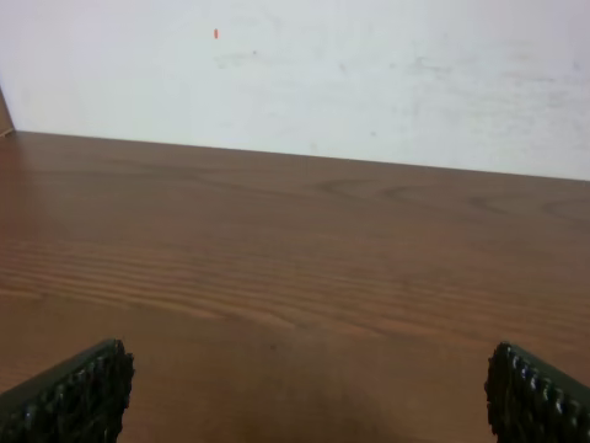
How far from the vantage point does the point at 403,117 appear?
567mm

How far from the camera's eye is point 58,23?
0.562 meters

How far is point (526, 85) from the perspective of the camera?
52.2 cm

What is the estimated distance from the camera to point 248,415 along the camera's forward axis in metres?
0.259

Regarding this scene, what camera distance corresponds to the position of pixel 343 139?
597 mm

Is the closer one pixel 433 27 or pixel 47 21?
pixel 433 27

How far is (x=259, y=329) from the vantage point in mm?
321

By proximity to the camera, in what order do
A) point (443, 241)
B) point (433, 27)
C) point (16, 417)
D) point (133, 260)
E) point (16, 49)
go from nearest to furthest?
point (16, 417) → point (133, 260) → point (443, 241) → point (433, 27) → point (16, 49)

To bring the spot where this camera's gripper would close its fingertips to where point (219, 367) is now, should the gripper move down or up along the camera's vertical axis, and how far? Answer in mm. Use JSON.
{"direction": "down", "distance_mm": 71}

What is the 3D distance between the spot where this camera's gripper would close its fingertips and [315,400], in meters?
0.193

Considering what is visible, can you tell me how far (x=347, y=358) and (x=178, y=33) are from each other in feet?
1.572

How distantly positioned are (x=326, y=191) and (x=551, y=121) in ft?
1.101

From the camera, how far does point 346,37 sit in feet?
1.714

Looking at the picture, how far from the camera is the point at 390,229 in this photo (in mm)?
451

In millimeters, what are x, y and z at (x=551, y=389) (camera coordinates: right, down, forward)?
(46, 30, 69)

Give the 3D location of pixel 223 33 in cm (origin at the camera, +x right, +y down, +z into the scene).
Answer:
(-9.6, -25.2, 54.1)

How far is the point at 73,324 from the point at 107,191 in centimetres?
22.4

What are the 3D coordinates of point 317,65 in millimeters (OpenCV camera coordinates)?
(32, -213, 546)

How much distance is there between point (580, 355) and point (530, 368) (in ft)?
0.987

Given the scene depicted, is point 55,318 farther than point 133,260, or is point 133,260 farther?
point 133,260

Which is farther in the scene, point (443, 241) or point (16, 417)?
point (443, 241)

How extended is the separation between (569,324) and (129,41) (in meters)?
0.621

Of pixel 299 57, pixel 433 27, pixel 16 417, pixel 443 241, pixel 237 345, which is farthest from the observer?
pixel 299 57

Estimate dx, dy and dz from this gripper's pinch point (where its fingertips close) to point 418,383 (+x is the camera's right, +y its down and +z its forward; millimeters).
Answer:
(85, 82, 185)

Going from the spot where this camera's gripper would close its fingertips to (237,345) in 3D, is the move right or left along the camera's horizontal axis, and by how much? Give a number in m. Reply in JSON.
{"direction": "left", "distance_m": 0.047}

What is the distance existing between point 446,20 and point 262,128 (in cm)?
28.8

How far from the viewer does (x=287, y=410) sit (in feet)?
0.858
